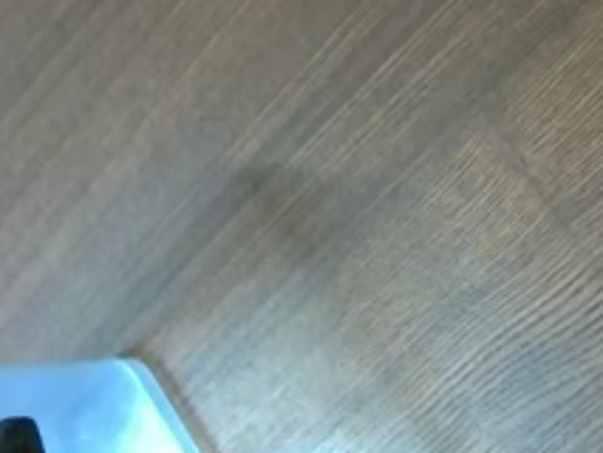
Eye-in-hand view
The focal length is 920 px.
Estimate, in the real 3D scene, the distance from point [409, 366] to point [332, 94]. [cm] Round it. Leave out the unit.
12

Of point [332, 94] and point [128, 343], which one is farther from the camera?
point [128, 343]

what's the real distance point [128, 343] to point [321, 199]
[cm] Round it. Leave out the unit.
12

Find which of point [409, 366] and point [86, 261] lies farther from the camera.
point [86, 261]

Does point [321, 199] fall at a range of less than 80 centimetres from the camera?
yes

